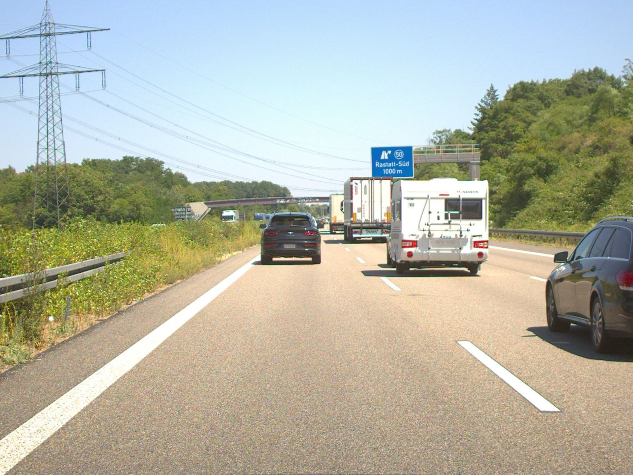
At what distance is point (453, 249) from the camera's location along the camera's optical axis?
33.4m

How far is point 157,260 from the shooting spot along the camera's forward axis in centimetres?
3066

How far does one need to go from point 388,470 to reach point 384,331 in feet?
31.7

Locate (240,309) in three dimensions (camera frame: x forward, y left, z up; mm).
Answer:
(22362, 1246, -1176)

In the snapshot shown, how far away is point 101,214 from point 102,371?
1612 cm

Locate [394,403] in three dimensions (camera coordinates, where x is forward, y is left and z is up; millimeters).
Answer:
(11094, -637, -1353)

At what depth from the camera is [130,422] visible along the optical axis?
33.2 ft

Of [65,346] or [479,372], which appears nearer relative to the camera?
[479,372]

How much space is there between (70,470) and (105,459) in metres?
0.47

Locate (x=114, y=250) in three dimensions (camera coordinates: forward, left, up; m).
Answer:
(25.89, 3.86, -0.25)

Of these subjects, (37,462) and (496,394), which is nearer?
(37,462)

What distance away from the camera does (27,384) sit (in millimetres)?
12448

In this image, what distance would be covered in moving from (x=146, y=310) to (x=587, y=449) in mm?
14048

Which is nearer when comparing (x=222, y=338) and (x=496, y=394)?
(x=496, y=394)

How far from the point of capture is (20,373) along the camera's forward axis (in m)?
13.4

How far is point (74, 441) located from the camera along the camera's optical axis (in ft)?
30.4

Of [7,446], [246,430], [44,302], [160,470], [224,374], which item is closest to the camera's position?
[160,470]

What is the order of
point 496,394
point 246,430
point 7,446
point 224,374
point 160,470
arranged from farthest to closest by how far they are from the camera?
point 224,374 > point 496,394 > point 246,430 > point 7,446 > point 160,470

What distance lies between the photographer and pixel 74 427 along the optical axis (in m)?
9.93

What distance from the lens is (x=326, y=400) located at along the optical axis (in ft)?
37.3

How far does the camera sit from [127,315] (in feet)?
69.0

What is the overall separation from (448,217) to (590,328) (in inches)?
682

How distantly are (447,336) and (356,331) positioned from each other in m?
1.27
